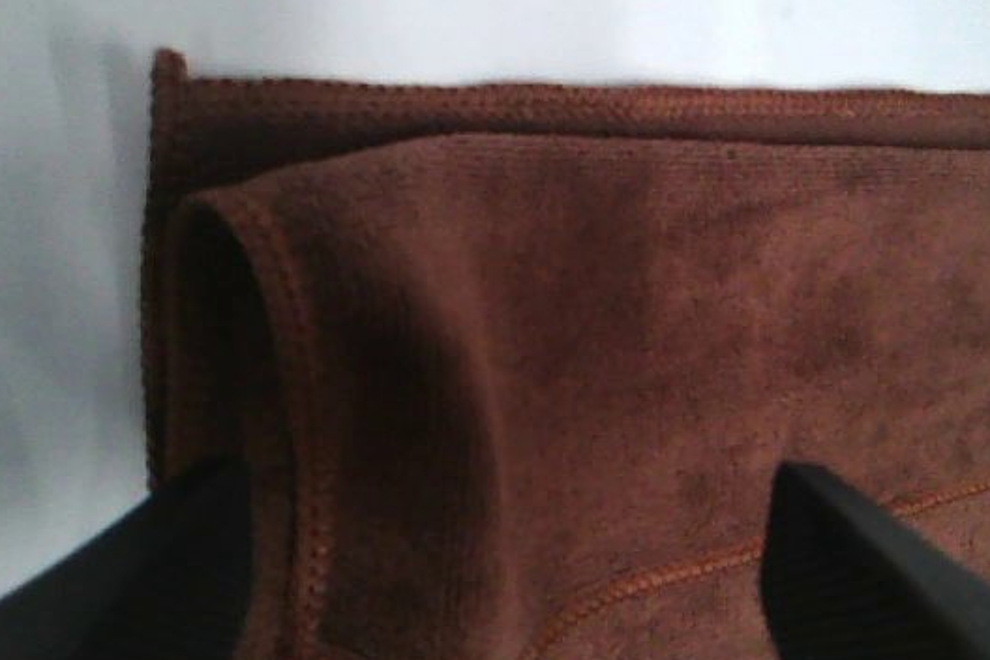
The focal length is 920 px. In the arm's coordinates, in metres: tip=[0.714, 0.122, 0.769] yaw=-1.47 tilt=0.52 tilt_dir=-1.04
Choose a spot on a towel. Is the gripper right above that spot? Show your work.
Towel: at (668, 347)
Where the gripper would land: (394, 435)
Offset right in the image ≈ 0.057 m
Offset up in the image ≈ 0.010 m
Image right, in the arm's axes = (cos(yaw), sin(yaw)) = (cos(-1.47), sin(-1.47)) = (0.101, -0.995)
Image up, in the arm's axes = (-sin(yaw), cos(yaw)) = (0.995, 0.101)
Move = offset right × image right + offset up × image up = 0.057 × (0.101, -0.995) + 0.010 × (0.995, 0.101) = (0.016, -0.056) m
New position = tip + move = (0.714, 0.122) + (0.016, -0.056) = (0.730, 0.066) m
Length of the move = √(0.016² + (-0.056)²) = 0.058 m
Lined up (within 0.02 m)? 0.058 ≥ 0.02, so no
